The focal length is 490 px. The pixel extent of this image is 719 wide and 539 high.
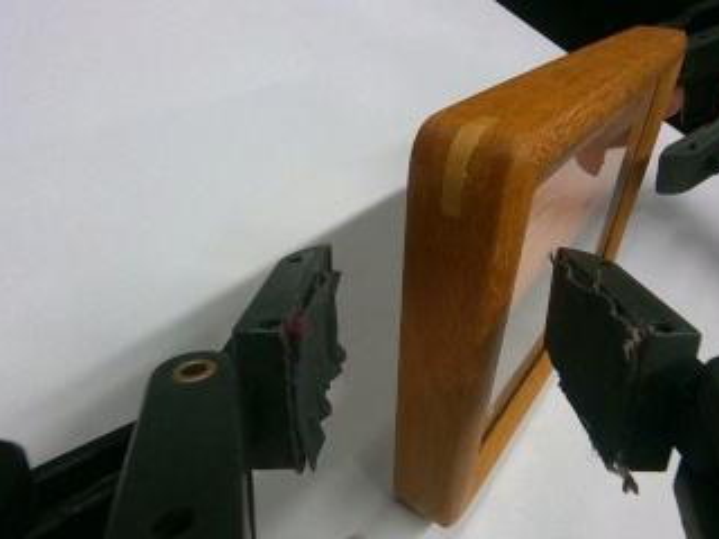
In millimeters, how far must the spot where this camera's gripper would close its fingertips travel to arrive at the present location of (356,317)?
87

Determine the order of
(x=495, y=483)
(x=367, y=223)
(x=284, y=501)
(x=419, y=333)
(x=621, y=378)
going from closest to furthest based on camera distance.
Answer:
(x=621, y=378), (x=419, y=333), (x=284, y=501), (x=495, y=483), (x=367, y=223)

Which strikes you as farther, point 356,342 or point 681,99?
point 681,99

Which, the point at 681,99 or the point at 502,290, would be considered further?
the point at 681,99

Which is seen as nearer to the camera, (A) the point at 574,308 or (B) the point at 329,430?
(A) the point at 574,308

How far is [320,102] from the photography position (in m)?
0.283

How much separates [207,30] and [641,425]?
11.94 inches

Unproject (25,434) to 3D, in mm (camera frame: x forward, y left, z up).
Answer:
(136, 89, -44)

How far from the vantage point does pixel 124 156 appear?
0.685 feet

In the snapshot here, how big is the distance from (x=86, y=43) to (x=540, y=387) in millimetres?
264

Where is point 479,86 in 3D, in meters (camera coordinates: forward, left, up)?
(0.367, -0.093, 0.141)

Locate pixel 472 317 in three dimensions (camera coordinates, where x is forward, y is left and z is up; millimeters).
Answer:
(86, -20, -9)

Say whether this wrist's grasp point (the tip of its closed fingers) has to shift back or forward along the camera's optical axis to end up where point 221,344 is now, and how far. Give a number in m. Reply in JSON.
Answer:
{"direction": "forward", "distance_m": 0.058}

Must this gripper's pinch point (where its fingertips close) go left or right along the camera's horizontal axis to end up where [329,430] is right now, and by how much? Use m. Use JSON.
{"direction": "left", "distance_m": 0.029}

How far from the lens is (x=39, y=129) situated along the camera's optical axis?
20.4 centimetres

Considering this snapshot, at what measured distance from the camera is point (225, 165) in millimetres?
225

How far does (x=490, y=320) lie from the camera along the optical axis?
0.086m

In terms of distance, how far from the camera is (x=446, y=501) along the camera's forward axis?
123 mm

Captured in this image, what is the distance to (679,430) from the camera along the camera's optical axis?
0.069 metres

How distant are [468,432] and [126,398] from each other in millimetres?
104

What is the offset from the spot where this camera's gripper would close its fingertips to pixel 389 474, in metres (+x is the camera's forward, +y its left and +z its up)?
(0.047, 0.009, -0.061)

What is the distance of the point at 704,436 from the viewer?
2.51 inches

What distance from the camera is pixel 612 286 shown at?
0.266ft

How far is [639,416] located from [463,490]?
64 mm

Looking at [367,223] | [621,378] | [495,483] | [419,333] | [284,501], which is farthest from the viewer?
[367,223]

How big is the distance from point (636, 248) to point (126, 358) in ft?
0.966

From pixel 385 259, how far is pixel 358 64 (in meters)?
0.169
